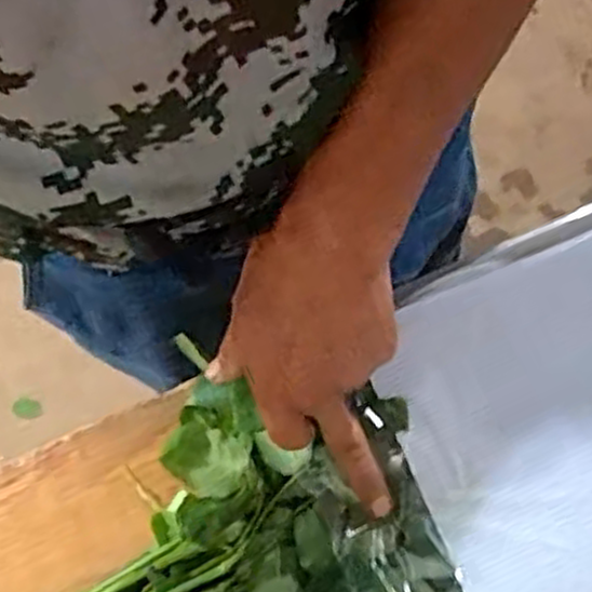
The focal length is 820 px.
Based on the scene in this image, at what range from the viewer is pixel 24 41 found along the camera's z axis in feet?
0.91

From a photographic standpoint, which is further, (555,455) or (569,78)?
(569,78)

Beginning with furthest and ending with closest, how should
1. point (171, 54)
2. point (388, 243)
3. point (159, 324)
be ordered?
1. point (159, 324)
2. point (388, 243)
3. point (171, 54)

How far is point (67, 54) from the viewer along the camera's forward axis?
291 millimetres

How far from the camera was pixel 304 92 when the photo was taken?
36.1cm

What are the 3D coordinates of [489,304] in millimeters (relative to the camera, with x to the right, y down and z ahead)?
(120, 5, 499)

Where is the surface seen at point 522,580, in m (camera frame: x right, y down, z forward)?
(0.121, 0.153, 0.428)

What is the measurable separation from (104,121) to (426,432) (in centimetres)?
25.0

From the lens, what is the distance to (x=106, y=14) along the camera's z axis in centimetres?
28.3

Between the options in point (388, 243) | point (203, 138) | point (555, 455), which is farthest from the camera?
point (555, 455)

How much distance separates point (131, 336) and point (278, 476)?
7.14 inches

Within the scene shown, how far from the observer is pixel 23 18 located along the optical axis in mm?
267

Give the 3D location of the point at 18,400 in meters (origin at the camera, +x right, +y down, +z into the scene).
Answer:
(-0.428, 0.163, 1.314)

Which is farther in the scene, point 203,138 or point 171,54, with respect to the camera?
point 203,138

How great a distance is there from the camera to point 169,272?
527 mm

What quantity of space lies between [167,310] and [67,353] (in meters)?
0.82

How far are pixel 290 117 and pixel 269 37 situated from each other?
49 millimetres

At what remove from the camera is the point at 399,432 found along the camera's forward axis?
0.47m

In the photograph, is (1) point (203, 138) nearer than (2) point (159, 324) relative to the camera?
Yes

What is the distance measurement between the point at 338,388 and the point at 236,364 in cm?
6.0

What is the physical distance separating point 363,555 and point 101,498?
0.21 meters

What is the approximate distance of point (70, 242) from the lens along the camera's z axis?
0.48 meters

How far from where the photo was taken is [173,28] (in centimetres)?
30.5
